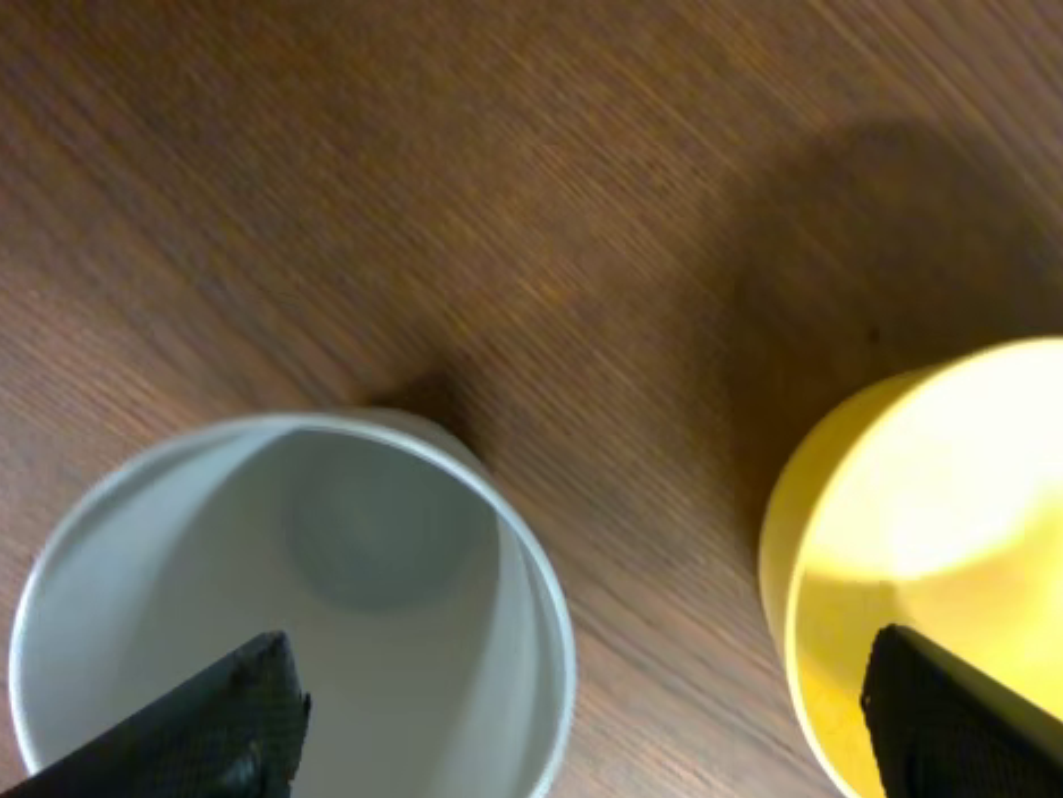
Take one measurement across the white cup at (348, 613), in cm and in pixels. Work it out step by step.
Actual size ≈ 7.5 cm
Opposite edges: (14, 613), (567, 613)
Size in pixels = 567 − 14 = 553 px
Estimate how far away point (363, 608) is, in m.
0.185
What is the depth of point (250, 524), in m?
0.172
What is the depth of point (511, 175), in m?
0.181
